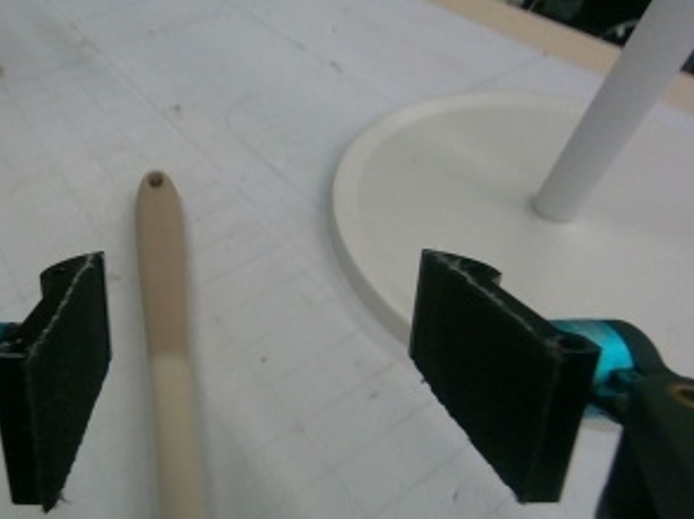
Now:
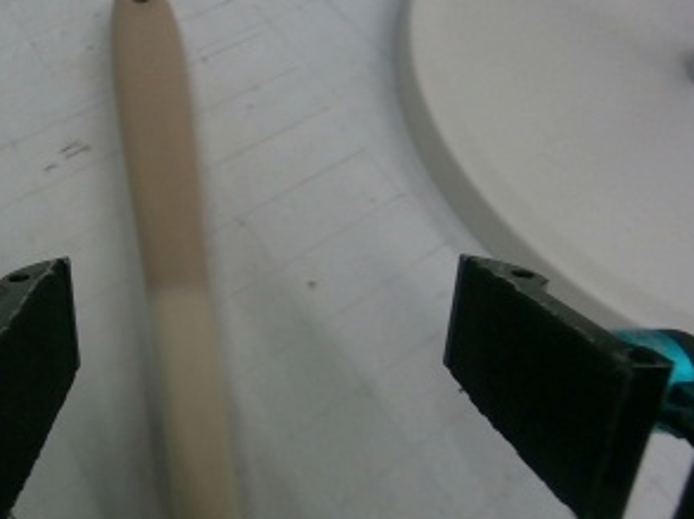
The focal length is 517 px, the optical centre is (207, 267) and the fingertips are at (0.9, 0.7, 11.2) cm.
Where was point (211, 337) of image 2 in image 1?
[192, 393]
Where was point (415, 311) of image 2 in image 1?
[336, 376]
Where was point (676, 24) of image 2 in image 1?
[524, 177]
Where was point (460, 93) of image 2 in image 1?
[365, 230]
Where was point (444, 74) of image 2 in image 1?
[355, 219]
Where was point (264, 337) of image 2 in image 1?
[228, 394]
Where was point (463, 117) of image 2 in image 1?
[367, 245]
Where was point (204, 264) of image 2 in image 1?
[190, 347]
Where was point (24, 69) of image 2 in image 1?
[81, 231]
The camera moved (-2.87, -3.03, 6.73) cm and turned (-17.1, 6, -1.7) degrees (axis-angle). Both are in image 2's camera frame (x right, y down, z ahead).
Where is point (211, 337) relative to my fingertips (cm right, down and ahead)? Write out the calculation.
Same point in image 1: (192, 393)
Lens distortion: small
Corrected for the turn = (192, 393) rotated by (17.1, -6, 1.7) degrees = (137, 235)
Shift in y = 235 - 337 = -102 px
Pixels from centre = 235 - 267 = -32 px
Depth = (focal length * move down - pixels from centre * move ahead) / shift = (517 * (-3.03) - (-32) * 6.73) / (-102) = (-1566.51 - (-215.36)) / (-102) = -1351.15 / (-102) = 13.2 cm
Right of the camera = (x - centre x) * depth / focal length = (211 - 207) * 13.2 / 517 = 0.1 cm
Down from the camera = (y - centre y) * depth / focal length = (337 - 267) * 13.2 / 517 = 1.8 cm
Offset = (right, down, depth) - fingertips = (0.1, 1.8, 13.2) - (0.9, 0.7, 11.2) = (-0.8, 1.1, 2.0) cm
Is that point where the fingertips would close? no
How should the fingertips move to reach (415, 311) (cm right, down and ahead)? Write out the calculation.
Same point in image 1: (336, 376)
Lens distortion: small
Corrected for the turn = (336, 376) rotated by (17.1, -6, 1.7) degrees = (277, 222)
Shift in x = 277 - 415 = -138 px
Pixels from centre = 277 - 207 = 70 px
Depth = (focal length * move right - pixels from centre * move ahead) / shift = (517 * (-2.87) - 70 * 6.73) / (-138) = (-1483.79 - 471.1) / (-138) = -1954.89 / (-138) = 14.2 cm
Right of the camera = (x - centre x) * depth / focal length = (415 - 207) * 14.2 / 517 = 5.7 cm
Down from the camera = (y - centre y) * depth / focal length = (311 - 267) * 14.2 / 517 = 1.2 cm
Offset = (right, down, depth) - fingertips = (5.7, 1.2, 14.2) - (0.9, 0.7, 11.2) = (4.8, 0.5, 3.0) cm
Is that point where the fingertips would close? no
